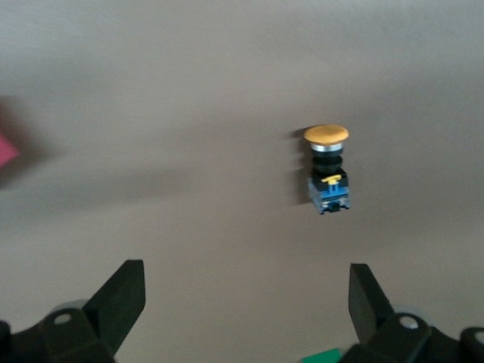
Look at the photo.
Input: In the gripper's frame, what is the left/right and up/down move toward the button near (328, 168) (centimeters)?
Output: Right by 6.4 cm, up by 3.2 cm.
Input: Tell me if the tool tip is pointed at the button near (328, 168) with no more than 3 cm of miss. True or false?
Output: False.
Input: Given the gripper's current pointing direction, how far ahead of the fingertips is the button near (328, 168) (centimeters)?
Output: About 15.5 cm.
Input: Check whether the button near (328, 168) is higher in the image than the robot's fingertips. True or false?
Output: True.
